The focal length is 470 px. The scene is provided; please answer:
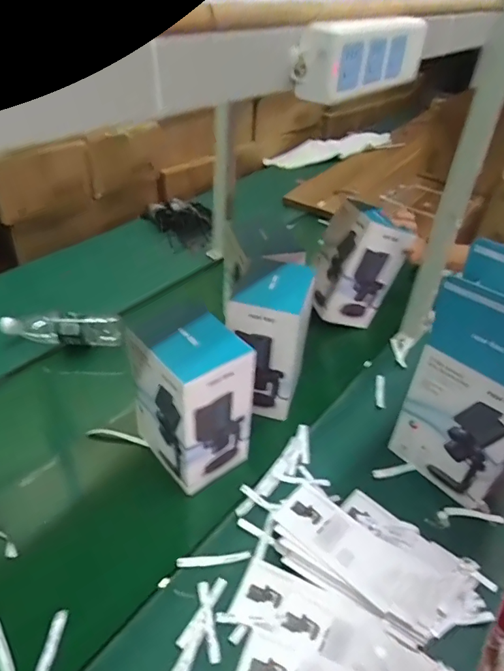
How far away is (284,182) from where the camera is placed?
1.824 metres

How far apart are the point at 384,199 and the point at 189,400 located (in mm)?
1256

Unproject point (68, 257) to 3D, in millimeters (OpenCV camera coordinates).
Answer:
(-476, -202, 1224)

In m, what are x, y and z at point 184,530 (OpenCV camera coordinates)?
(-0.107, 0.308, 0.743)

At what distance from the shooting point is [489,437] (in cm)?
63.5

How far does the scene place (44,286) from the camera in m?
1.218

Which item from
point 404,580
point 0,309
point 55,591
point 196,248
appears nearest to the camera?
point 404,580

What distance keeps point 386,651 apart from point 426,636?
0.172 feet

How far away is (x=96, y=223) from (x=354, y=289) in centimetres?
78.0

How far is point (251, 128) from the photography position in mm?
1760

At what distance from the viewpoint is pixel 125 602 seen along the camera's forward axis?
2.264ft

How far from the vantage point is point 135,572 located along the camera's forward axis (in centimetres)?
70.9

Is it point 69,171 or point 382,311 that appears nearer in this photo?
point 382,311

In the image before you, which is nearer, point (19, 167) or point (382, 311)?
point (382, 311)

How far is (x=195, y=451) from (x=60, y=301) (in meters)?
0.762

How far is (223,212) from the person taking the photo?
118.2 cm

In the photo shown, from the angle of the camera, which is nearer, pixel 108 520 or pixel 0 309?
pixel 108 520

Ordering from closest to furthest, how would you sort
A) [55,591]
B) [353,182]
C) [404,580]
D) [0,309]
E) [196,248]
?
[404,580], [55,591], [0,309], [196,248], [353,182]

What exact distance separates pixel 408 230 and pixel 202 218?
0.644 metres

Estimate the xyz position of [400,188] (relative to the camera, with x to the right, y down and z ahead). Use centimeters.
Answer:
(48.5, -47.9, 153.6)

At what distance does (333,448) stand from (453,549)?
1.250 ft

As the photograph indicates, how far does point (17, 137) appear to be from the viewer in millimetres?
1176

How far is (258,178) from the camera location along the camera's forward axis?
1.890m
